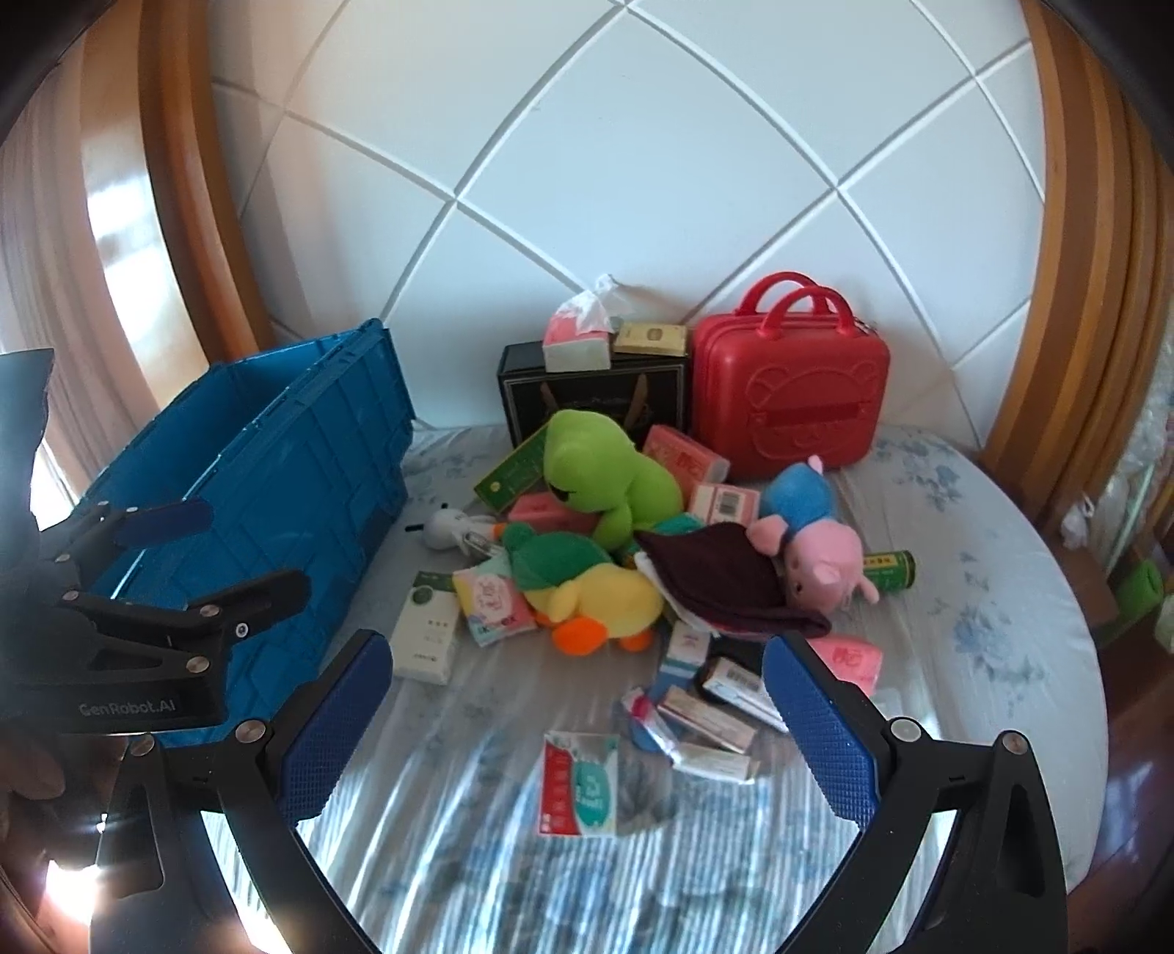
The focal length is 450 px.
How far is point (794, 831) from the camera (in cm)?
31.7
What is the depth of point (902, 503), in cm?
61.2
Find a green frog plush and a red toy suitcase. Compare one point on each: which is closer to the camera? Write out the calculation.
Green frog plush: pixel (593, 468), depth ≈ 49.0 cm
Red toy suitcase: pixel (789, 385), depth ≈ 55.7 cm
Comparison: 49.0 < 55.7
Closer to the camera: green frog plush
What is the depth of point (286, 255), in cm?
66.2
